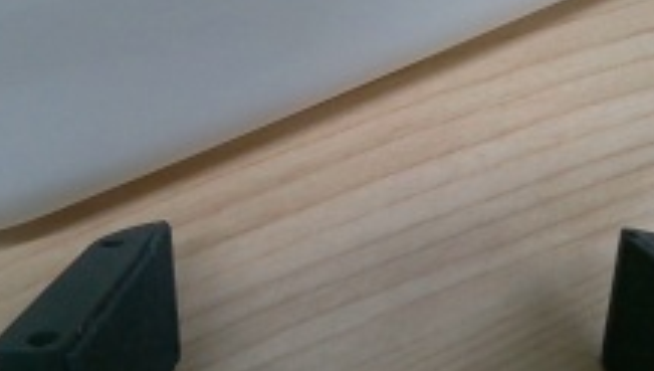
- Find the real distance, not the image one, between pixel column 543, row 339 and pixel column 396, row 236. Reply in plain English.
- Around 3.1 centimetres, point to point.
- How far does pixel column 209, row 248 lie from the point of view of this shot? Reply in plain English.
- It's roughly 11.6 centimetres from the lens.
- Estimate, in the real 3D scene, the distance from pixel column 167, row 64 to pixel column 137, row 91. Reply in plain English.
- Roughly 0.6 centimetres.
- I want to know how far pixel column 646, row 119 is from pixel column 351, row 257. Reply in plain English.
- Around 6.8 centimetres, point to point.
- Estimate how far from the lens pixel column 351, row 257 is. Reply in plain English.
- Looks like 11.5 centimetres.
- Estimate the distance from the camera to pixel column 543, row 339. Reply in plain English.
- I'd say 10.7 centimetres.
